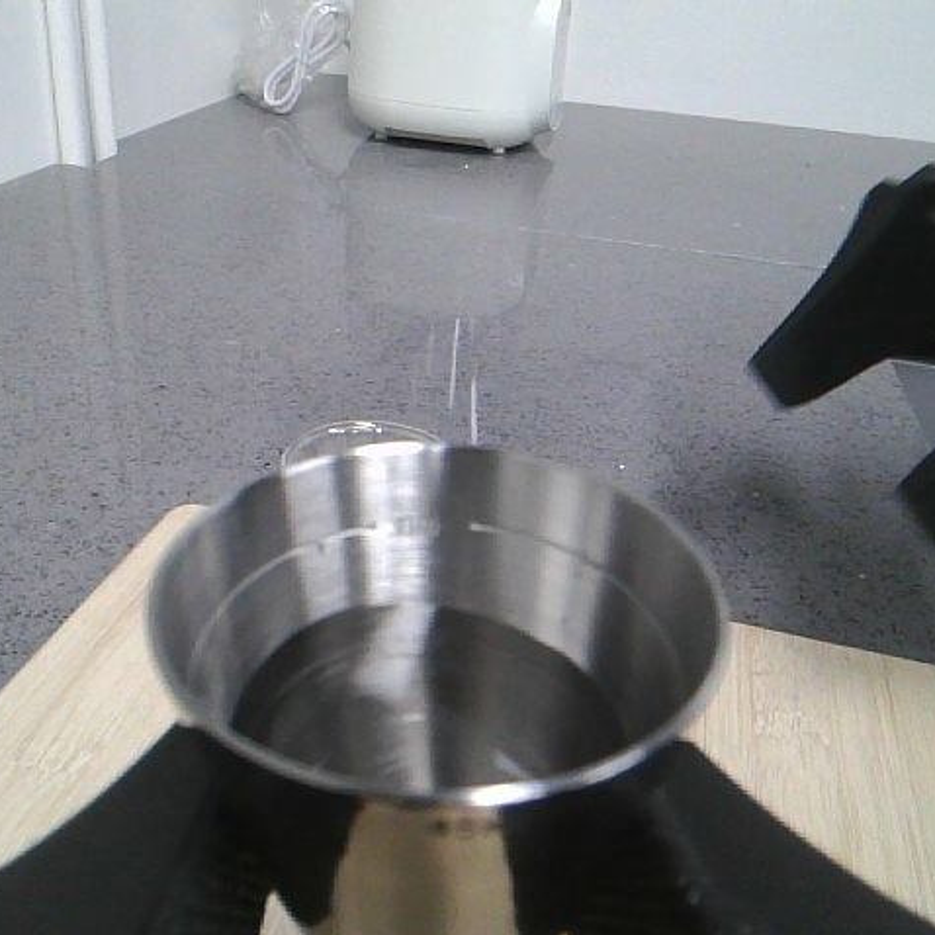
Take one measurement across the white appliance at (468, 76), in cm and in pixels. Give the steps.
Physical span ≈ 20.7 cm
Opposite edges: (349, 76), (562, 76)
Span in the image = 562 − 349 = 213 px
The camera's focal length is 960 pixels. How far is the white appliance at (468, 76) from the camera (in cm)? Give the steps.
Depth = focal length × physical span ÷ span in the image = 960 × 20.7 ÷ 213 = 93.3 cm
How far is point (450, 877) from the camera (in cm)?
6.8
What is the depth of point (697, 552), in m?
0.087
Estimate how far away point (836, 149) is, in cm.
111.0
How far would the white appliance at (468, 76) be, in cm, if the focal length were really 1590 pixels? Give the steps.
Depth = focal length × physical span ÷ span in the image = 1590 × 20.7 ÷ 213 = 154.5 cm
